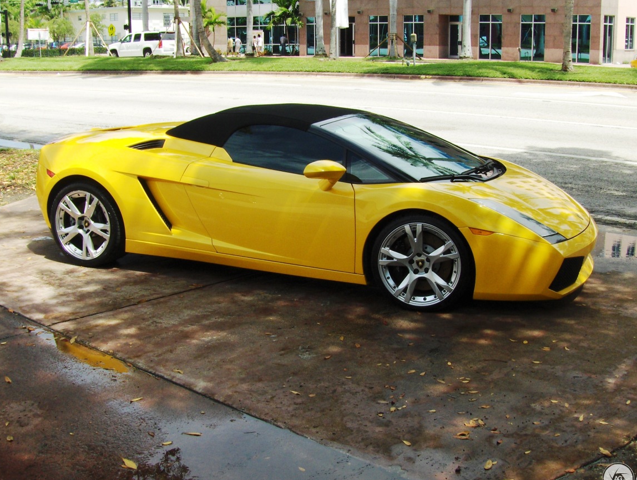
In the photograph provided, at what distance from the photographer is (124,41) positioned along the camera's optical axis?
51.3 m

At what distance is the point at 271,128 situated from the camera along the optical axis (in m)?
5.51

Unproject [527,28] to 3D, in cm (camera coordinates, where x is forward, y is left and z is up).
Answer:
(4420, -1217, 1230)

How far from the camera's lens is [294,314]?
16.4 feet

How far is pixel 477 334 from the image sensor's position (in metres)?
4.59

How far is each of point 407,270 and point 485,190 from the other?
0.74m

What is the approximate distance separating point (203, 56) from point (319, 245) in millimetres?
34840

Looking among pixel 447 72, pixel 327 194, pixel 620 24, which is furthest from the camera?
pixel 620 24

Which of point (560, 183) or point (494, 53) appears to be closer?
point (560, 183)

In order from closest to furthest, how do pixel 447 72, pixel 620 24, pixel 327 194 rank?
pixel 327 194, pixel 447 72, pixel 620 24

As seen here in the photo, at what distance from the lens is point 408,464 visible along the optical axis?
3.21 m

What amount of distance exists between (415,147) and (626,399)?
252 centimetres

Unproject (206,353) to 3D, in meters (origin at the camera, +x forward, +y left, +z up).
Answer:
(4.37, 0.64, -0.64)

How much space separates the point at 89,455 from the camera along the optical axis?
3310mm

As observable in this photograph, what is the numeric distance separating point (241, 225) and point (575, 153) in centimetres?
734

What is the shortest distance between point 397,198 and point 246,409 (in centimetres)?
184

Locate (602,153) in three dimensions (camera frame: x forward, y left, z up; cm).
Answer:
(1116, -418, 127)

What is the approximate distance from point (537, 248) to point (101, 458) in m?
2.80

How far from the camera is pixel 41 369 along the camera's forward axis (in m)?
4.13

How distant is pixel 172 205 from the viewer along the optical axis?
5634mm

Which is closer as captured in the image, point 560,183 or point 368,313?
point 368,313

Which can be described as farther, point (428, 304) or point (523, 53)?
point (523, 53)

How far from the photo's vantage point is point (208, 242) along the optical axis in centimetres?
553
